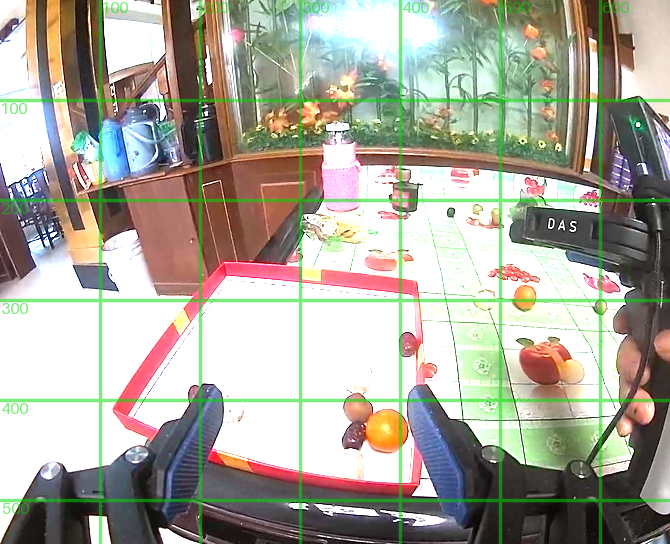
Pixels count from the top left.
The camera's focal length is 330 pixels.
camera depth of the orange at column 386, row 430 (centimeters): 22.2
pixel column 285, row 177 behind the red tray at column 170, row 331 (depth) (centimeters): 121.1
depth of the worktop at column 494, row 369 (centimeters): 30.6
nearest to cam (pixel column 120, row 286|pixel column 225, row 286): pixel column 225, row 286
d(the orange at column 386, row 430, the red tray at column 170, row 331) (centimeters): 24.2
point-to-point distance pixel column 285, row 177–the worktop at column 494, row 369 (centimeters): 140.1
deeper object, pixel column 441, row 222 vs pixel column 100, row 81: pixel column 100, row 81
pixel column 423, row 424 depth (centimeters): 9.3
